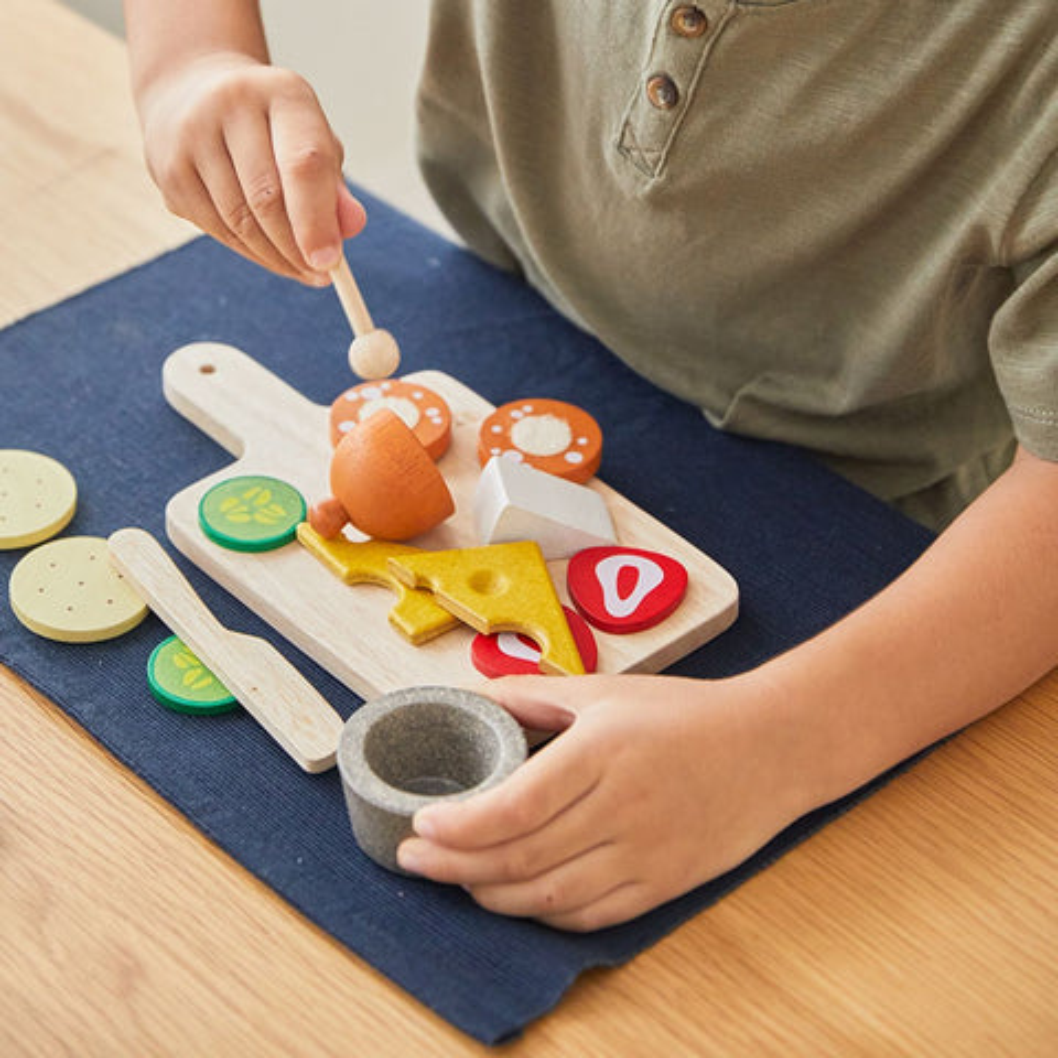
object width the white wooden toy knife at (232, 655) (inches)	0.7
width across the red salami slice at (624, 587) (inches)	1.7
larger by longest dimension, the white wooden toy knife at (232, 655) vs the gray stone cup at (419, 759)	white wooden toy knife
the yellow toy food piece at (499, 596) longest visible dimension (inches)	3.0
